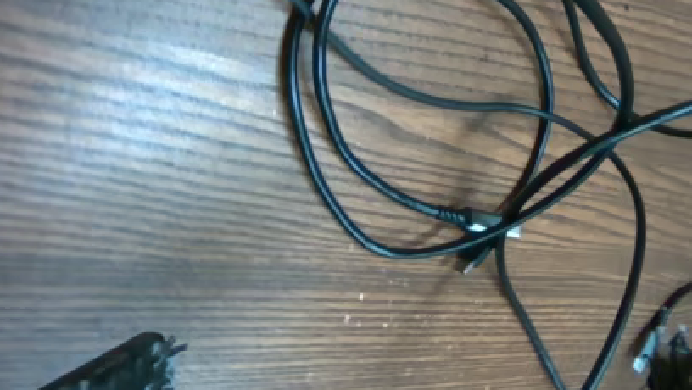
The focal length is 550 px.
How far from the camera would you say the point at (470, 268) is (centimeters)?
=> The depth is 26.4 cm.
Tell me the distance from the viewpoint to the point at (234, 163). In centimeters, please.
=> 20.7 cm or so.
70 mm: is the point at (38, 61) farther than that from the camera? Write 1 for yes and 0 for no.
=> 1
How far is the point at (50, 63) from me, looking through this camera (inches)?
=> That's 7.0 in.
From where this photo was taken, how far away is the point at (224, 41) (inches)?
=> 7.8 in.
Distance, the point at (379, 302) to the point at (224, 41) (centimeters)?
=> approx 12.5 cm
